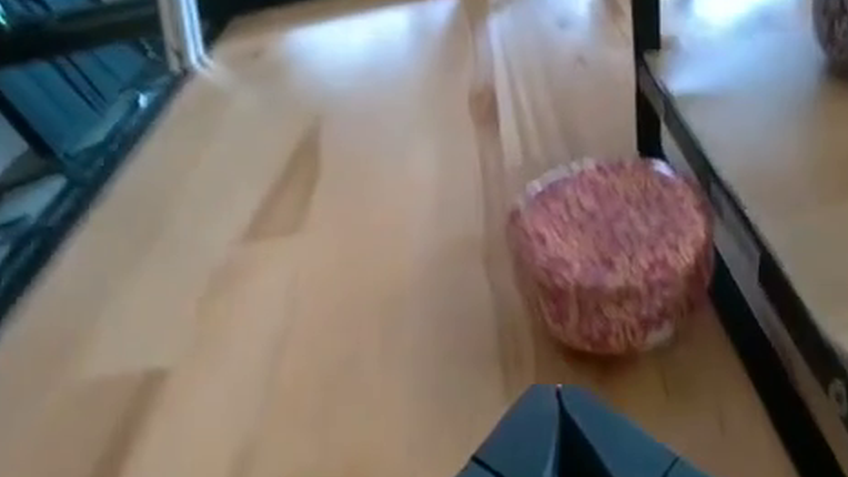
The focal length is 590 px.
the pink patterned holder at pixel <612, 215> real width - 0.057 m
